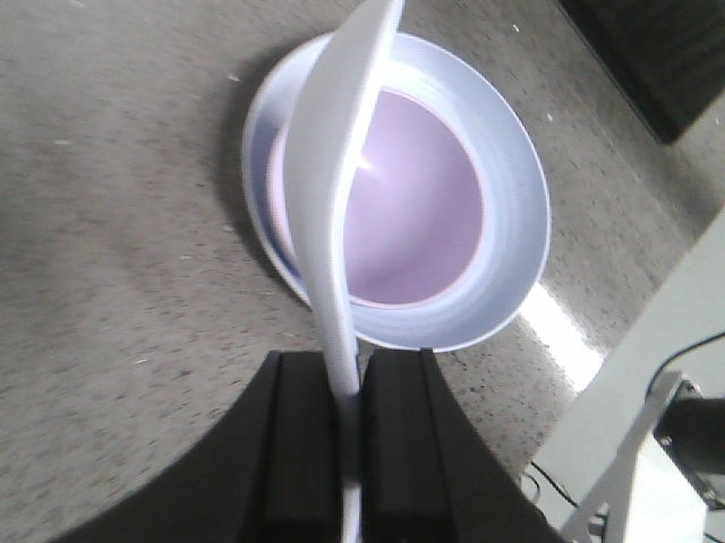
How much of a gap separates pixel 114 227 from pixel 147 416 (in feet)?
0.343

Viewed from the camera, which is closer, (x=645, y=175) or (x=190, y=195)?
(x=190, y=195)

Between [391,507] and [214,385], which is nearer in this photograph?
[391,507]

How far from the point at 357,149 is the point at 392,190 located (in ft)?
0.922

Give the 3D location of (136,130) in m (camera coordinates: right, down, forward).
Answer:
(-0.125, -0.071, 0.333)

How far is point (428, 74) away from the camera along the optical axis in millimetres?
418

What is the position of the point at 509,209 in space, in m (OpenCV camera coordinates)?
(0.118, -0.029, 0.411)

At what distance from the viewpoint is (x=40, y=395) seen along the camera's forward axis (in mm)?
279

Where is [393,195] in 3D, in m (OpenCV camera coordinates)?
(0.030, -0.037, 0.376)

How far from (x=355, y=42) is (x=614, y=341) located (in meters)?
0.396

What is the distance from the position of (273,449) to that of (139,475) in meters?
0.236

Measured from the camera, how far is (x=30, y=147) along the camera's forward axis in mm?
308

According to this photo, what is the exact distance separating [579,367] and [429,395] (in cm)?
35.4

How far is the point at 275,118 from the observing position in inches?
13.28

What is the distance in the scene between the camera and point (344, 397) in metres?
0.100

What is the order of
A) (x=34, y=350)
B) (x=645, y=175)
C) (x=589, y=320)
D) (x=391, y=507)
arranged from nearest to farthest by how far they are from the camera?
(x=391, y=507)
(x=34, y=350)
(x=589, y=320)
(x=645, y=175)

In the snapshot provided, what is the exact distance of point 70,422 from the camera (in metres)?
0.281

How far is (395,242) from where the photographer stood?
0.359 m

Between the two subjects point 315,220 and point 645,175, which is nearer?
point 315,220

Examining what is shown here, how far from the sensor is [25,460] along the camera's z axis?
0.269m

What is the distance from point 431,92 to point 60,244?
273mm

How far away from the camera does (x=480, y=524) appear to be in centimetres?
6.8

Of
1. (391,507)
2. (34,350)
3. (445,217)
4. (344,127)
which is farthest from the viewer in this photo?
(445,217)
